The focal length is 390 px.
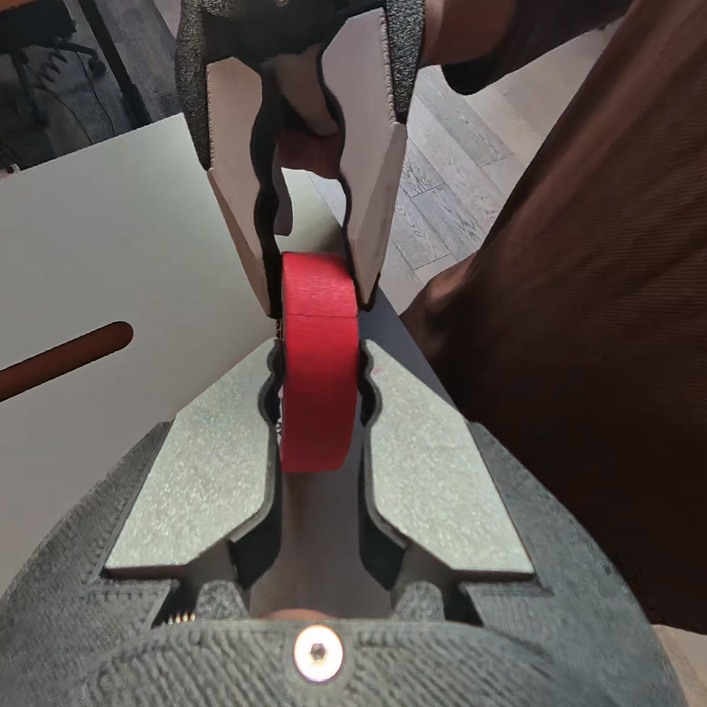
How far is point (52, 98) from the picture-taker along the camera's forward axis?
180.3 cm

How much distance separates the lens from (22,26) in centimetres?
105.3

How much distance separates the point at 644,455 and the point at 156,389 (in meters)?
0.239

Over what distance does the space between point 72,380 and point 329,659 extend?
24.0 cm

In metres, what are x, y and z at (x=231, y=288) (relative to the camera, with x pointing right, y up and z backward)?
(-0.080, 0.040, -0.250)

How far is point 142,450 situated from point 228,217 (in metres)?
0.110

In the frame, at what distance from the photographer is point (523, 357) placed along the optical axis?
0.691ft

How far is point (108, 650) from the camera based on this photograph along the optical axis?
0.048 meters

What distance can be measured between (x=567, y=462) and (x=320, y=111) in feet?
0.670

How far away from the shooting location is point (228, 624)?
0.160 ft

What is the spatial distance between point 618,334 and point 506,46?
0.665ft

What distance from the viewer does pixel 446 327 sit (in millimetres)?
283

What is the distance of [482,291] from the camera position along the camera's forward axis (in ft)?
0.802

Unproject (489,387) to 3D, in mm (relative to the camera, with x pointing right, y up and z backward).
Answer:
(78, -22, -237)

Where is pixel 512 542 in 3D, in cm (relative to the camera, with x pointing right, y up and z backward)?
(2.7, -3.3, -6.8)

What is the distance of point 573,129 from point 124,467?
238 mm

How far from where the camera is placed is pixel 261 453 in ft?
0.270

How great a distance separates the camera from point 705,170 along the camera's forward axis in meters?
0.141
